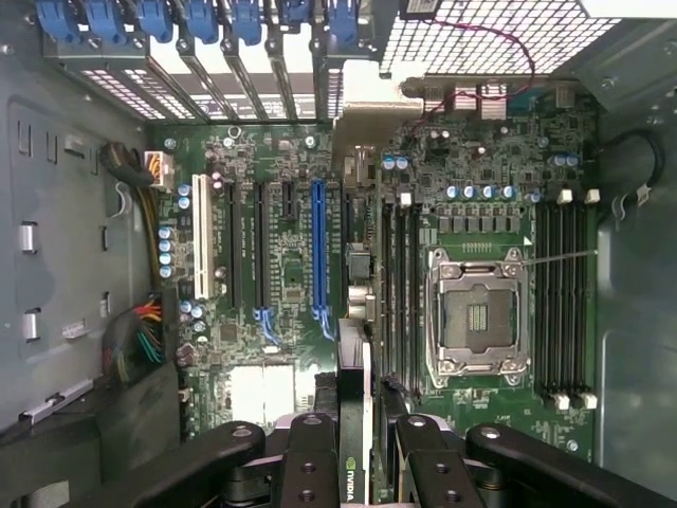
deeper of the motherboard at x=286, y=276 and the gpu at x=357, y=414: The motherboard.
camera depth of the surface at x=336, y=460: 8.7 centimetres.
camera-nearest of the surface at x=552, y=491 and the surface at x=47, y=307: The surface at x=552, y=491.
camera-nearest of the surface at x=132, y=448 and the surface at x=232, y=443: The surface at x=232, y=443.
